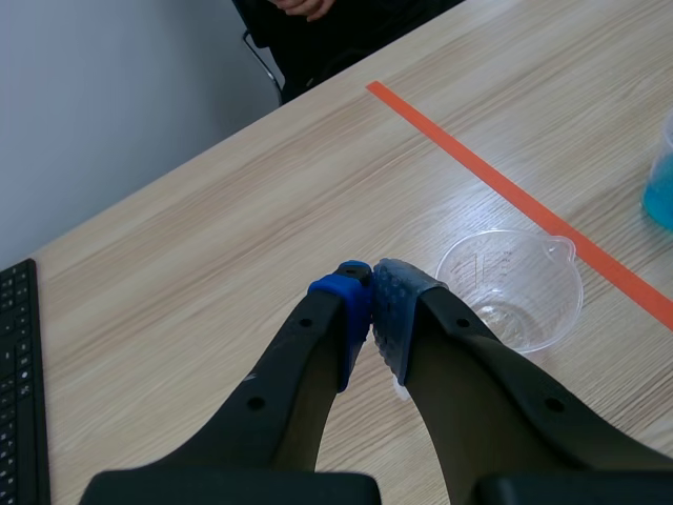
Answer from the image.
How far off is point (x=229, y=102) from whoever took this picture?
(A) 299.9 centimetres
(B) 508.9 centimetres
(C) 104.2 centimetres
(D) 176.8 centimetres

(C)

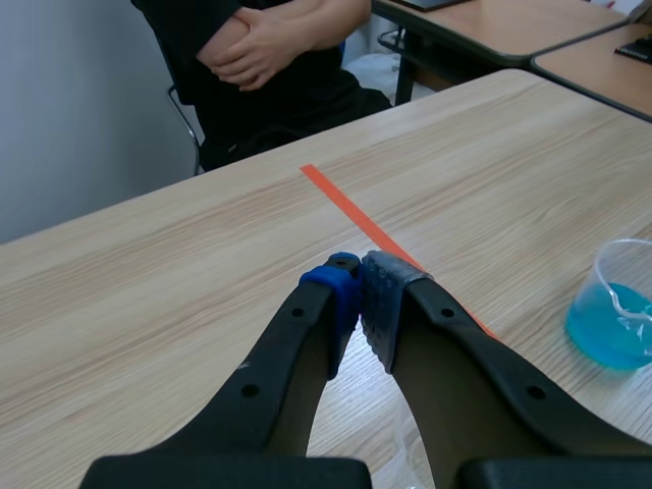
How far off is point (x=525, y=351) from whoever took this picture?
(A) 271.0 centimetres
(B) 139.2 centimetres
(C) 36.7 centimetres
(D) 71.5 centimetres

(C)

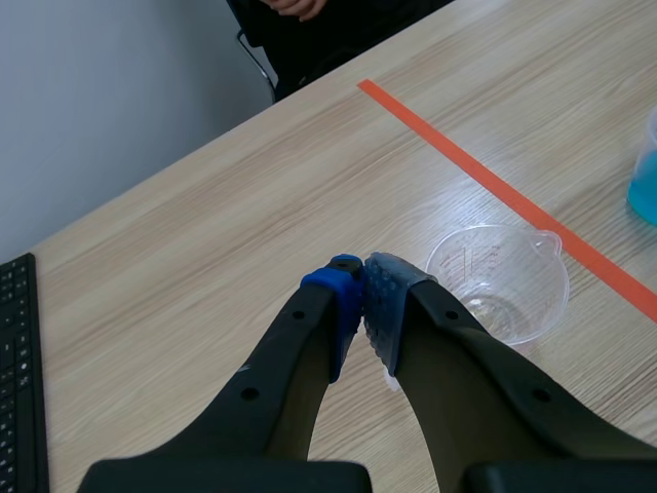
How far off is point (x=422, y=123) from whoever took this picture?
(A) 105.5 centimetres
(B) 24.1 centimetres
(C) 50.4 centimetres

(C)

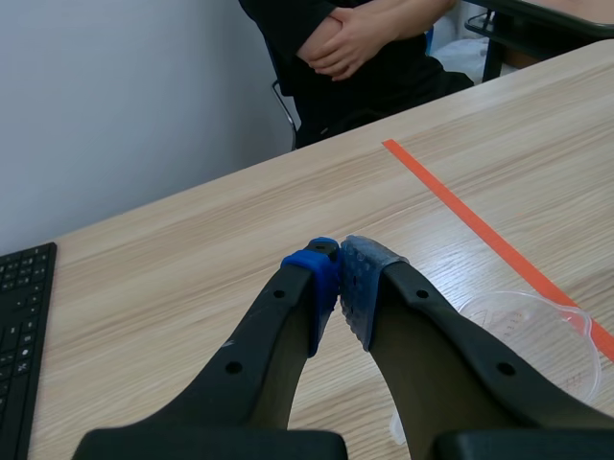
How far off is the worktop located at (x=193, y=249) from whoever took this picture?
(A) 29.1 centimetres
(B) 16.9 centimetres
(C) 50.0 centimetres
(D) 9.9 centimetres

(C)

